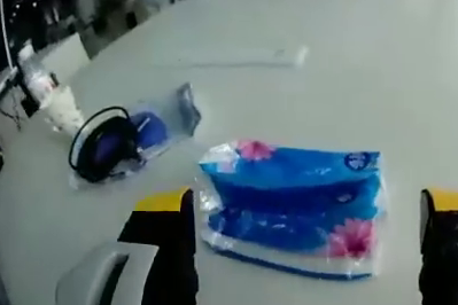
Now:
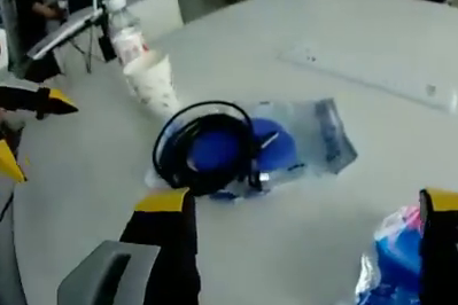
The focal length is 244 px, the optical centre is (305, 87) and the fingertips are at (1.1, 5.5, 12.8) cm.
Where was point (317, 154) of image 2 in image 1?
[176, 124]
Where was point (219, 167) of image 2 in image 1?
[112, 153]
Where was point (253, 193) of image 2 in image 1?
[136, 165]
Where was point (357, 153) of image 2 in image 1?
[201, 114]
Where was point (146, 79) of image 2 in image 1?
[56, 108]
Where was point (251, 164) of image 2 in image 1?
[130, 144]
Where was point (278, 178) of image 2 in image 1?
[150, 149]
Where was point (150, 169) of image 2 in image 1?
[72, 174]
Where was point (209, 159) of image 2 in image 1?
[106, 151]
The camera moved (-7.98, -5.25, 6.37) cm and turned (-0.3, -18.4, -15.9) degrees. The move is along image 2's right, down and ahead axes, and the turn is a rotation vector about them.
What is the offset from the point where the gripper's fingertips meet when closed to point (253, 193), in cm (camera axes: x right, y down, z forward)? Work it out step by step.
In image 1: (136, 165)
Lens distortion: large, but it has little effect on this depth
Corrected for the turn = (136, 165) rotated by (0.3, 18.4, 15.9) degrees = (221, 120)
Disparity in y = 120 − 193 = -73 px
Pixels from centre = 120 − 87 = 33 px
Depth = (focal length × move down − pixels from centre × move ahead) ÷ disparity = (244 × (-5.25) − 33 × 6.37) ÷ (-73) = (-1281 − 210.21) ÷ (-73) = -1491.21 ÷ (-73) = 20.4 cm
Right of the camera ≈ -4.8 cm
Down from the camera ≈ 9.7 cm
Offset = (right, down, depth) − fingertips = (-4.8, 9.7, 20.4) − (1.1, 5.5, 12.8) = (-5.9, 4.2, 7.6) cm
If I closed now, would that point be between the fingertips? no
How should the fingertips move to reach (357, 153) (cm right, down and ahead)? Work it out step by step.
In image 1: (201, 114)
Lens distortion: too large to triangulate
Depth ≈ 23.5 cm
Right of the camera ≈ 5.2 cm
Down from the camera ≈ 6.7 cm
Offset = (right, down, depth) − fingertips = (5.2, 6.7, 23.5) − (1.1, 5.5, 12.8) = (4.1, 1.2, 10.7) cm
If I closed now, would that point be between the fingertips? no
